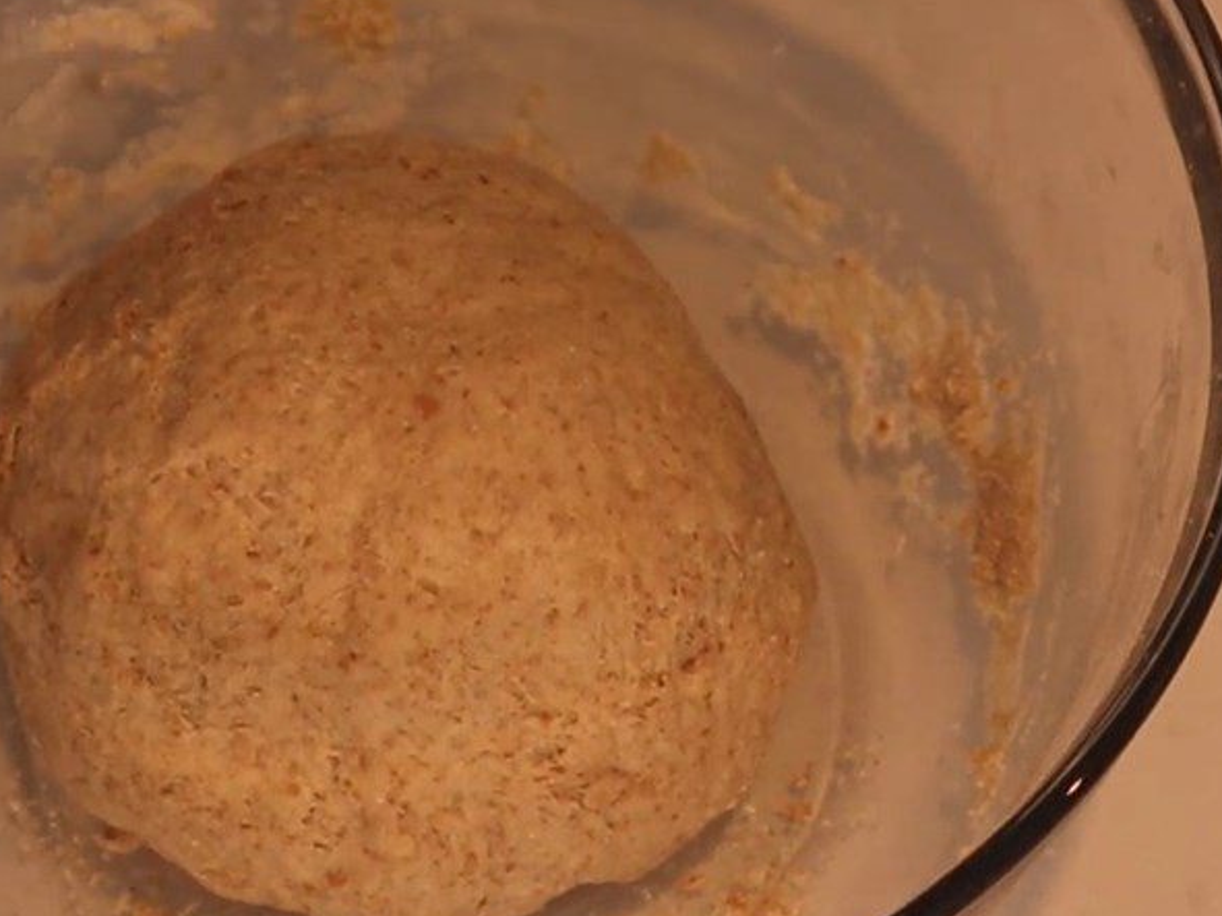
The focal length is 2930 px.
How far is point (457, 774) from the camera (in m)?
0.450
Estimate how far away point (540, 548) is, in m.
0.446
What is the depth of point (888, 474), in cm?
51.0
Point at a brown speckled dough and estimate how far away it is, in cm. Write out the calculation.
Pixel: (391, 540)
Endpoints: (56, 304), (739, 795)
Size in pixels = √((739 - 56)² + (795 - 304)²) = 841 px
True size ≈ 13.0 cm
Distance = focal length × true size / size in pixels = 2930 × 13.0 / 841 = 45.3 cm
